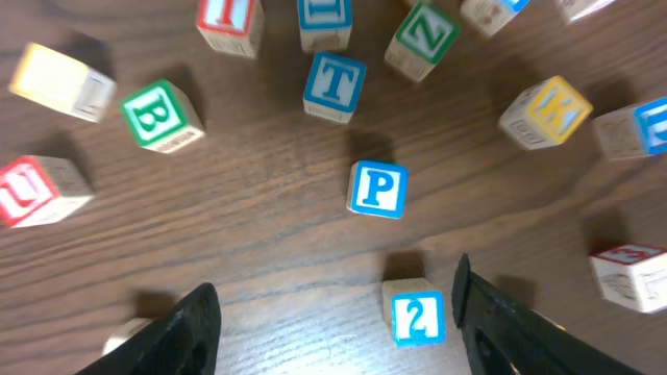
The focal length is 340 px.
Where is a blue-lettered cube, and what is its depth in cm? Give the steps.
Position in the image: (337, 77)
Edges: (308, 80), (360, 95)
Size in the image = √((360 − 308)² + (95 − 80)²) = 54 px
Real size ≈ 3.1 cm
Distance from the camera = focal length × real size / size in the image = 340 × 3.1 / 54 = 19.5 cm
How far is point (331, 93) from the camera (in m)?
0.191
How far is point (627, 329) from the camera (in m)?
0.228
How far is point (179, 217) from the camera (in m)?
0.215
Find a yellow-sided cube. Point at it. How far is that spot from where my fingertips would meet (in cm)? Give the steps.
Where the fingertips would meet: pixel (329, 309), depth ≈ 9.5 cm
Yellow-sided cube: pixel (549, 109), depth ≈ 19.7 cm
Forward = object depth − fingertip depth = 19.7 − 9.5 = 10.2 cm
Right of the fingertips ≈ 12.9 cm
Down from the fingertips ≈ -7.9 cm
Distance = √(forward² + right² + down²) = √(10.2² + 12.9² + (-7.9)²) = 18.2 cm
